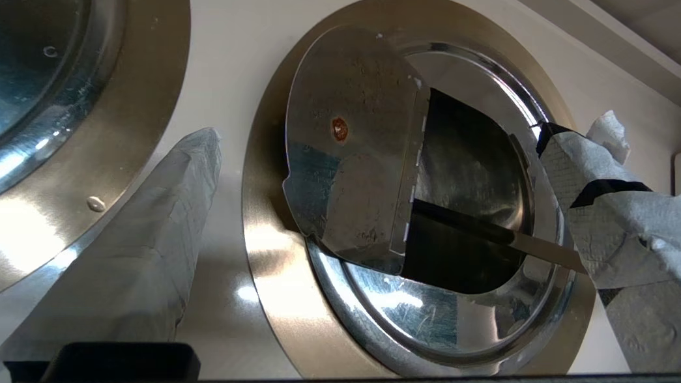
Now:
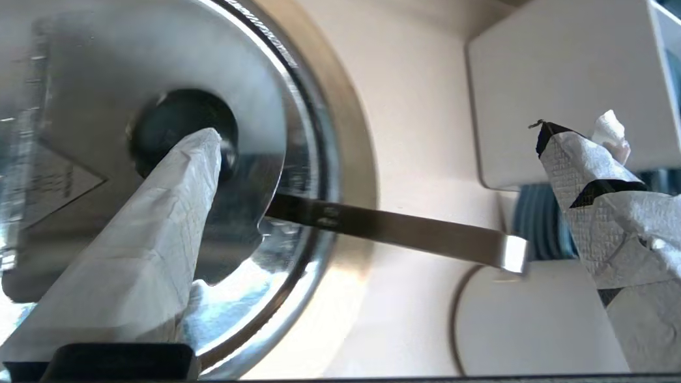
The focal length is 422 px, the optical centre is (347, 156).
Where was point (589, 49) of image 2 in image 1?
out of view
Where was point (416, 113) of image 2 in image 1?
hidden
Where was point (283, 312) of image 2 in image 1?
[533, 338]
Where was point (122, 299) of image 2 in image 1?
on the gripper
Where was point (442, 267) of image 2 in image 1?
hidden
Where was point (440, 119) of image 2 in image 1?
hidden
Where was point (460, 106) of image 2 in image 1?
hidden
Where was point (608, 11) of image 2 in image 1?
out of view
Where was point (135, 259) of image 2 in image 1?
on the gripper
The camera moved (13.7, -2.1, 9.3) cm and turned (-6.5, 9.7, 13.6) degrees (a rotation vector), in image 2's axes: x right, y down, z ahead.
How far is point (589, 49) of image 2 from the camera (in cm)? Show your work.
Match in image 1: out of view, so can't triangulate
Depth ≈ 28.1 cm
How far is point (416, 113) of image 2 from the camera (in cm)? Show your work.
Match in image 1: hidden, so can't triangulate
Depth ≈ 33.6 cm
